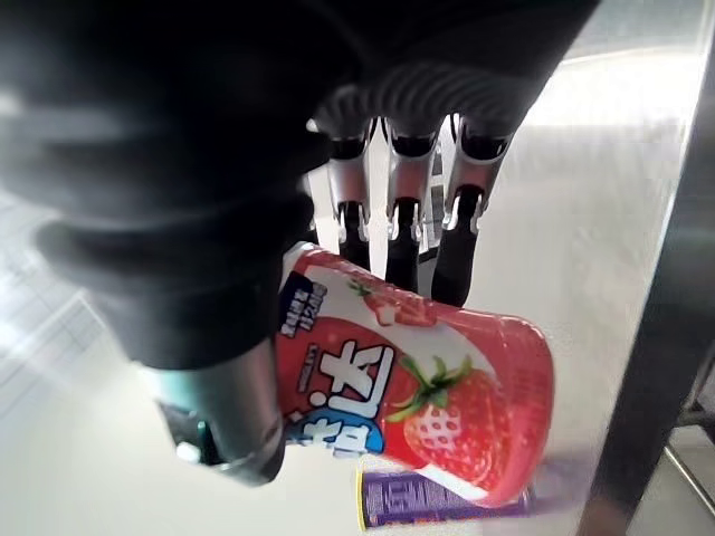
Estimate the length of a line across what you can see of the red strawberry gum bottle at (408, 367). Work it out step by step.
Physical size ≈ 4.8 cm
Opposite edges: (380, 454), (431, 301)
Size in the image = √((431 - 380)² + (454 - 301)²) = 161 px
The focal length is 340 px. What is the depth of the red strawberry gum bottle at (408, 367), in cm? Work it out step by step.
Distance = focal length × physical size / size in the image = 340 × 4.8 / 161 = 10.1 cm
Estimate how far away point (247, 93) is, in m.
0.05
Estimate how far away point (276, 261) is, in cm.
6.4
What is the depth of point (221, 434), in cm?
7.4
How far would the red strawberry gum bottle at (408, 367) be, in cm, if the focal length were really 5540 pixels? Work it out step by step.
Distance = focal length × physical size / size in the image = 5540 × 4.8 / 161 = 165.2 cm
